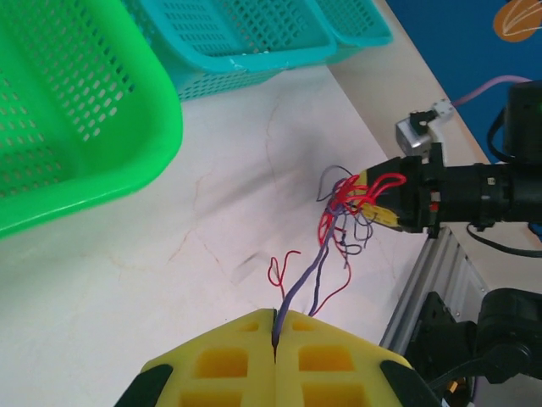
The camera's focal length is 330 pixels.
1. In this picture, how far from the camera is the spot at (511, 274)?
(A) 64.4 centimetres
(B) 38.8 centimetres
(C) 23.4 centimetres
(A)
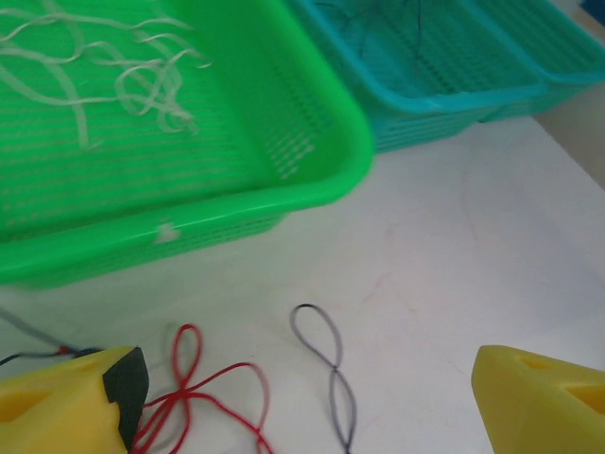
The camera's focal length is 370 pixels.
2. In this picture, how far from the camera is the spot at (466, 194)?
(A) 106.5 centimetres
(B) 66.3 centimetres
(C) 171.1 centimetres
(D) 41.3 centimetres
(D)
